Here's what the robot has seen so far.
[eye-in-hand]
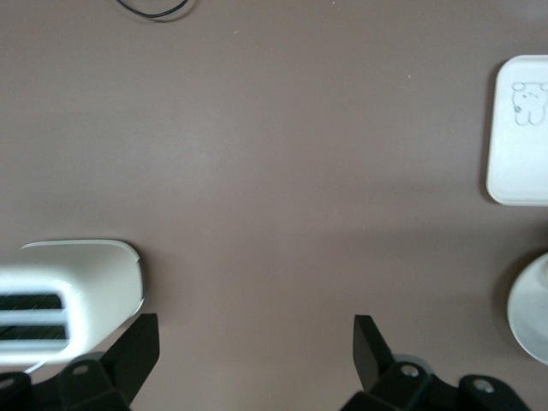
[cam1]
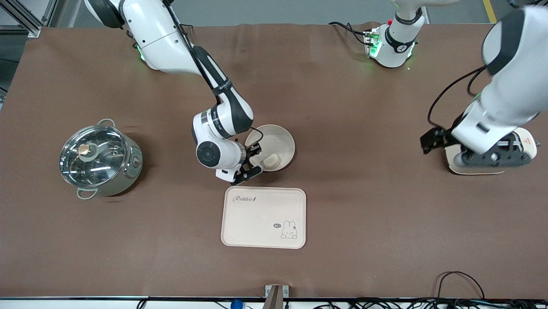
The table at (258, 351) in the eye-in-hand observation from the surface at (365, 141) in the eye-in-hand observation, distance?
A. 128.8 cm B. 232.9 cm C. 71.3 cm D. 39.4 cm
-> D
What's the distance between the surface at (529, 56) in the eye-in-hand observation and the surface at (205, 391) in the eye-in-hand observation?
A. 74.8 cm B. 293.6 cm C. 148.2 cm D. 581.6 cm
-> A
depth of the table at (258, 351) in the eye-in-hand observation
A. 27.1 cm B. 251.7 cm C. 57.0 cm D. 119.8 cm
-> C
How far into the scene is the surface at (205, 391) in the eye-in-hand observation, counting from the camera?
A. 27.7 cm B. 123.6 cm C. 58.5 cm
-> C
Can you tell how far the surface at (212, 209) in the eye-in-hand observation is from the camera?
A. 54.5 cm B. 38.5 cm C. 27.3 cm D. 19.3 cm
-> A
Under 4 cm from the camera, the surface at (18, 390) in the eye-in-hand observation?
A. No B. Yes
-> A
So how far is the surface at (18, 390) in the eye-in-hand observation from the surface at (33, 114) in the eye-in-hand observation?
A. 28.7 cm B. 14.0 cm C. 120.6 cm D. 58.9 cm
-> D
